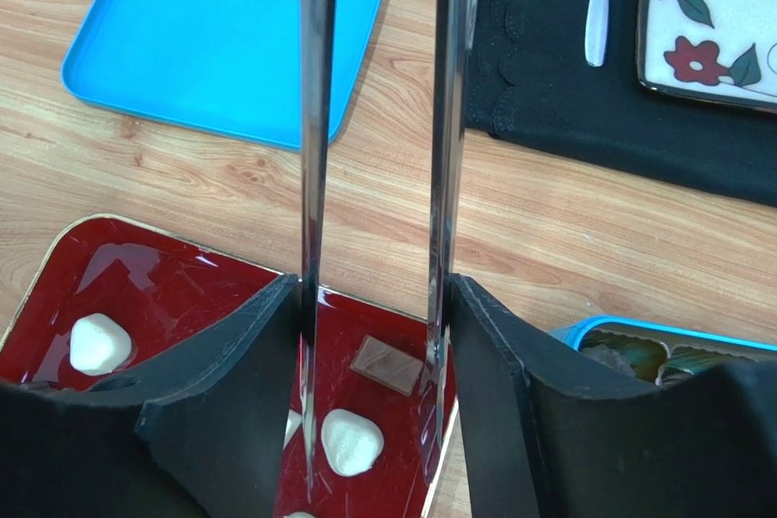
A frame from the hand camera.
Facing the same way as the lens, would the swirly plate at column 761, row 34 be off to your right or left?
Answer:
right
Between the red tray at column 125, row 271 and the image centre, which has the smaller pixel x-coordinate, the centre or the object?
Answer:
the object
